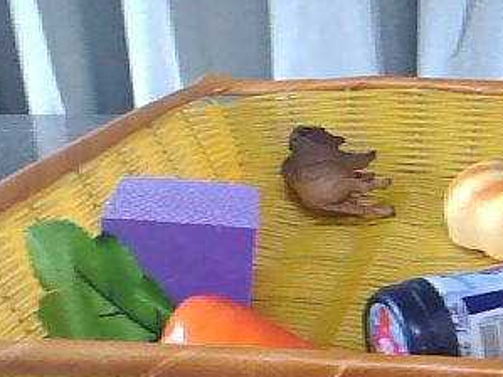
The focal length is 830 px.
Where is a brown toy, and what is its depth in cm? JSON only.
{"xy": [323, 175], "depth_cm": 49.1}
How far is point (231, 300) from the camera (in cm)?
30.8
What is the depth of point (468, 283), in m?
0.292
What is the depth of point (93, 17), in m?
0.768
